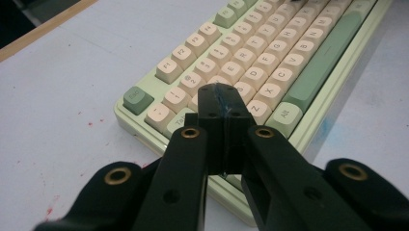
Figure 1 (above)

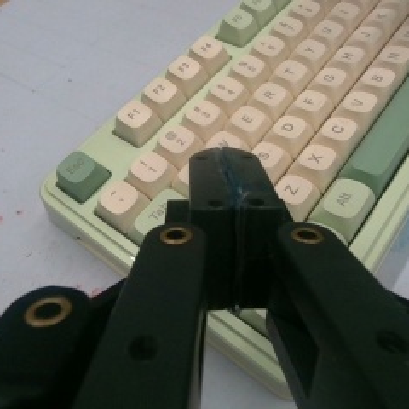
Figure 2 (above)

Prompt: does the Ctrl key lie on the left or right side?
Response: Left.

